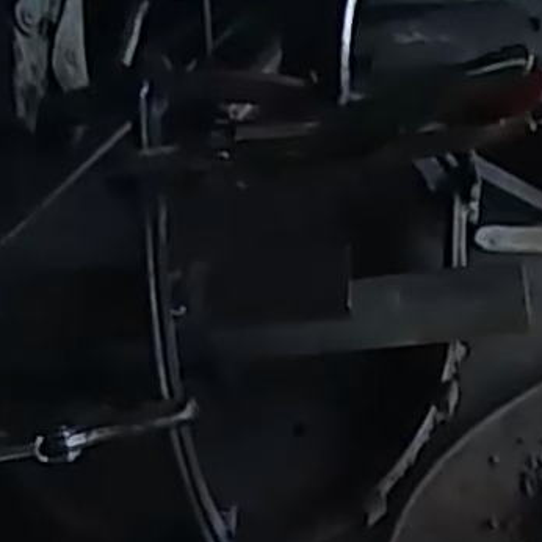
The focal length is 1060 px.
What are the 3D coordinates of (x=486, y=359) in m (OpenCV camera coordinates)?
(0.100, 0.041, 0.491)

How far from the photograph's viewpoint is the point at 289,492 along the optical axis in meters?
0.490

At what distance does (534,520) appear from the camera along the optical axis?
0.454m

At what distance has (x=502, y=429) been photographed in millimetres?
475

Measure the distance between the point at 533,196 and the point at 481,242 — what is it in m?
0.033

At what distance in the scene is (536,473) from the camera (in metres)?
0.464

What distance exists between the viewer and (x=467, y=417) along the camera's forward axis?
1.571 ft

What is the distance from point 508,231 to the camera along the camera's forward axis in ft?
1.683

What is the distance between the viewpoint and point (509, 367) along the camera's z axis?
48.8cm

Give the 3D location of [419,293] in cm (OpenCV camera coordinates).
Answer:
(6.5, 1.0, 46.3)

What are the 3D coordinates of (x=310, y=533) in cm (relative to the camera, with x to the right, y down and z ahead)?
(1.9, 12.2, 48.7)

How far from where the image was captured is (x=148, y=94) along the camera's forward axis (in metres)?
0.439

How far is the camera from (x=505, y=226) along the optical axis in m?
0.516
